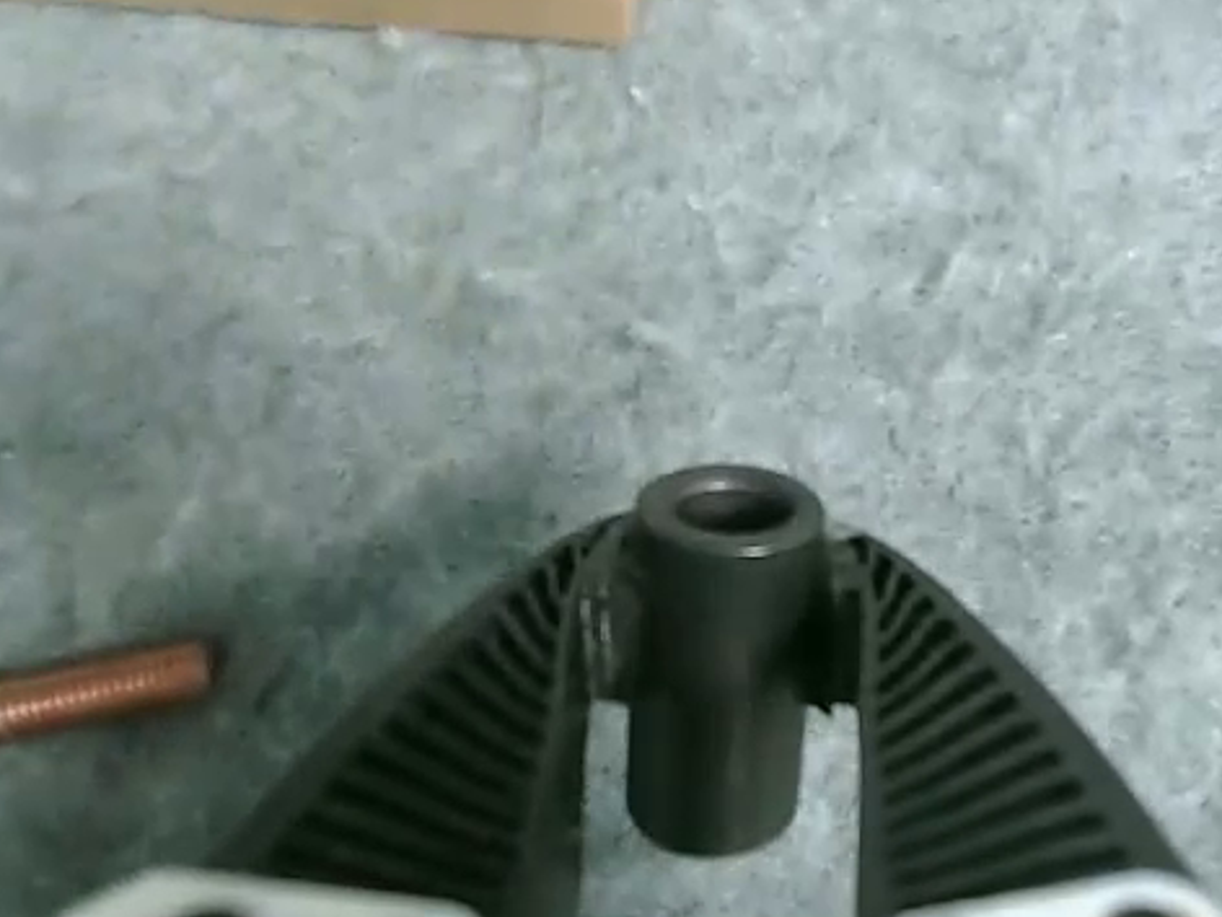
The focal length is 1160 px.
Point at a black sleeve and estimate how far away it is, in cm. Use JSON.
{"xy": [718, 705], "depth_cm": 11.6}
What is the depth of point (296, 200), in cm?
21.0
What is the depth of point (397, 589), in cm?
17.5
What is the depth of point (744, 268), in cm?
20.6
